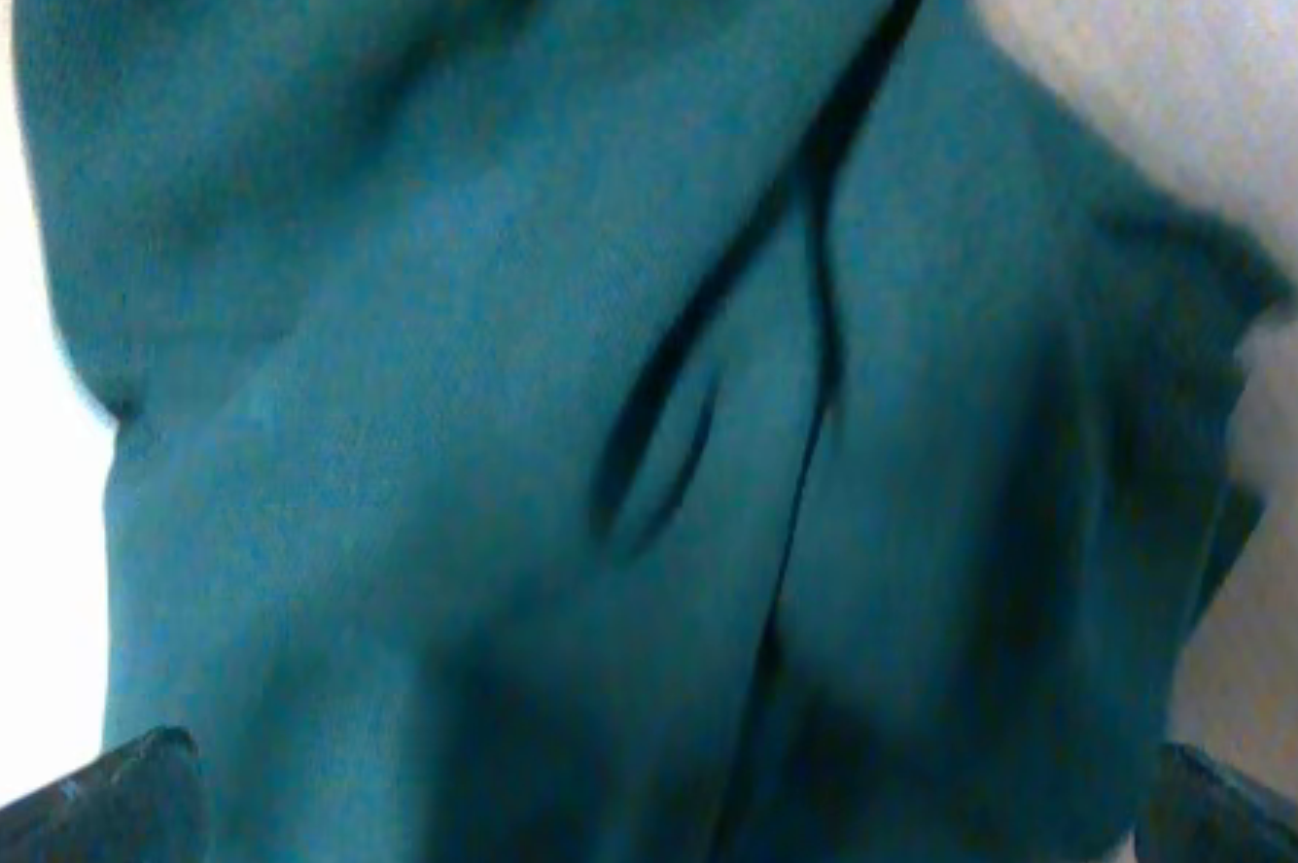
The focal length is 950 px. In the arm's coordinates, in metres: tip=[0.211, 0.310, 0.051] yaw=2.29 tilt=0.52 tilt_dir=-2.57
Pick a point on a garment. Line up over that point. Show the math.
Garment: pixel (698, 613)
Spot straight below the gripper: (649, 732)
Error right in the image ≈ 0.007 m
Error up in the image ≈ 0.017 m
Image right, in the arm's axes = (cos(yaw), sin(yaw)) = (cos(2.29), sin(2.29)) = (-0.659, 0.752)
Image up, in the arm's axes = (-sin(yaw), cos(yaw)) = (-0.752, -0.659)
Move = error right × image right + error up × image up = 0.007 × (-0.659, 0.752) + 0.017 × (-0.752, -0.659) = (-0.017, -0.006) m
Goal = tip + move = (0.211, 0.310) + (-0.017, -0.006) = (0.194, 0.304) m
Length of the move = √((-0.017)² + (-0.006)²) = 0.018 m
Lined up before the move (within 0.02 m)? 0.018 < 0.02, so yes
